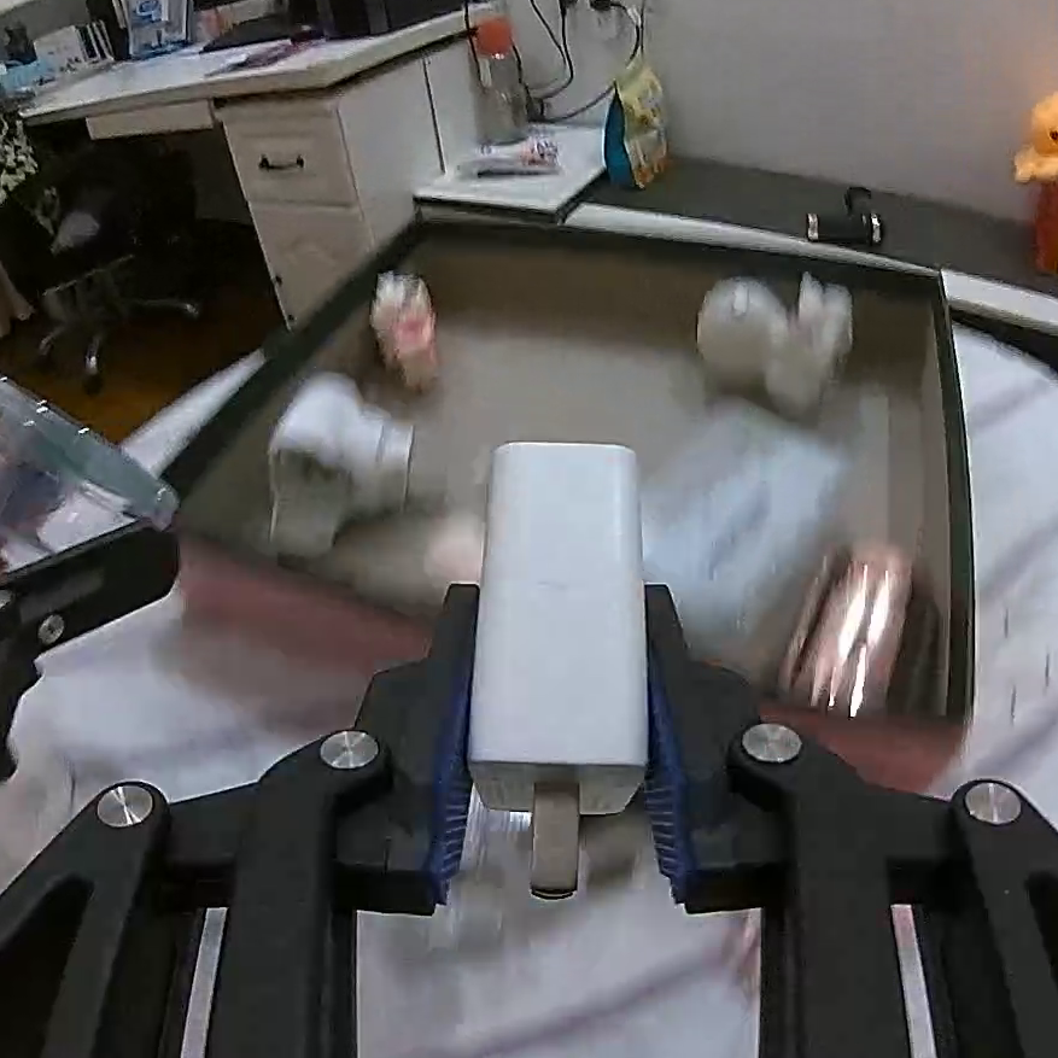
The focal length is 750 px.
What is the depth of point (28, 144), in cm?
154.6
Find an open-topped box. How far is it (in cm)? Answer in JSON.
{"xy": [952, 440], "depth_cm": 23.5}
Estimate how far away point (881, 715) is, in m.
0.162
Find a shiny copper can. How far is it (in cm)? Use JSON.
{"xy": [857, 623], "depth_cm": 19.4}
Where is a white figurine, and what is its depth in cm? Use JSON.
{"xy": [772, 339], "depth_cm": 31.8}
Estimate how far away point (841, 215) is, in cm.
109.4
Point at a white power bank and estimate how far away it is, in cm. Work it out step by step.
Position in the image: (560, 623)
Edge pixels: (473, 671), (647, 671)
Apparent span = 647 - 473 = 174 px
Physical span: about 2.2 cm
Distance = focal length * physical span / apparent span = 750 * 2.2 / 174 = 9.5 cm
